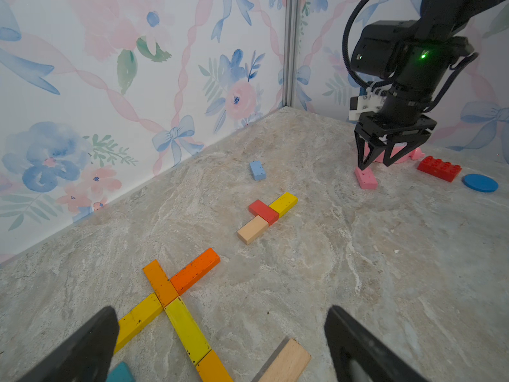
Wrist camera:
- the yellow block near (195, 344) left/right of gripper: left
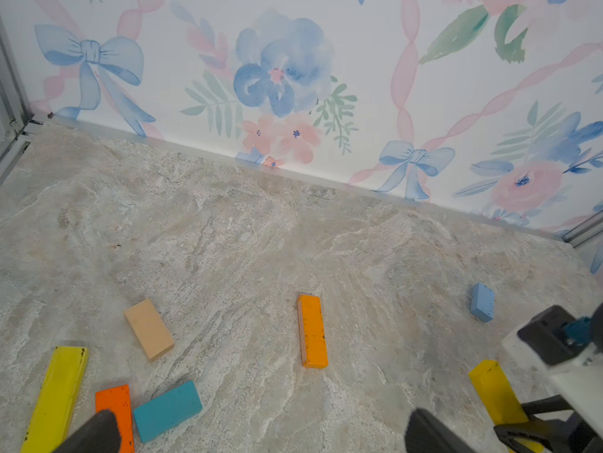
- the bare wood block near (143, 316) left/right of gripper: left
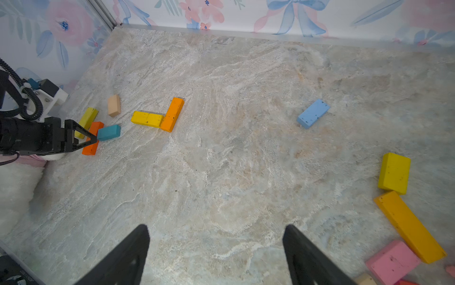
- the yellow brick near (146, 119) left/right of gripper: left
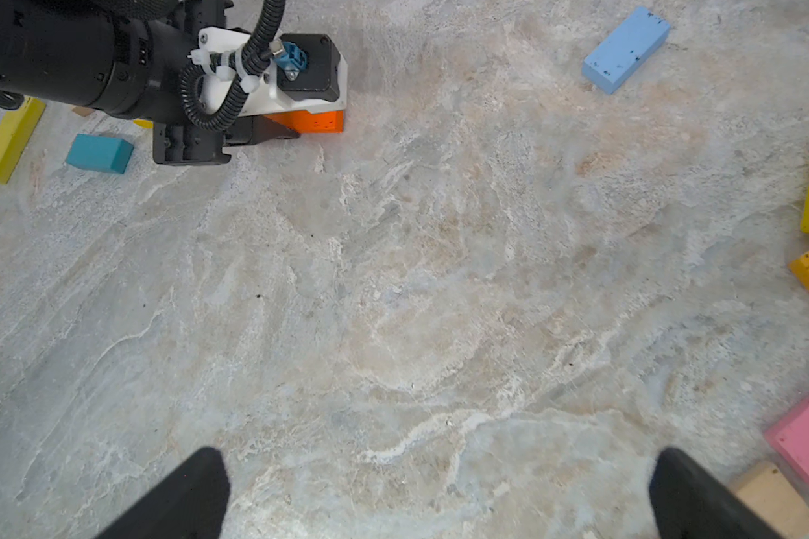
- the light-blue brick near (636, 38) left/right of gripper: right
